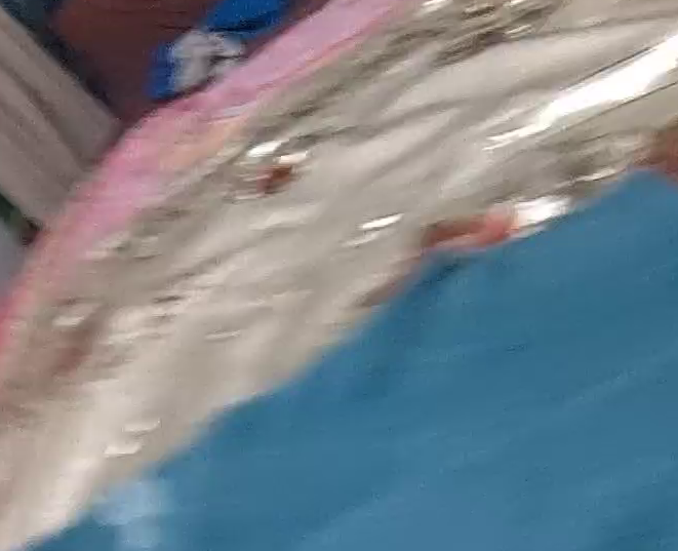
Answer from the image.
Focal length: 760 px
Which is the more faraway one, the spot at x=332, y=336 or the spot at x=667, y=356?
the spot at x=332, y=336
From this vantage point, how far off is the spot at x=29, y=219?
235 cm
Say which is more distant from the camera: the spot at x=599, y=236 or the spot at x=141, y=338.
the spot at x=141, y=338
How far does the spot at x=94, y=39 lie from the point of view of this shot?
215 cm
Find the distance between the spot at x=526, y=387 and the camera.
29 cm
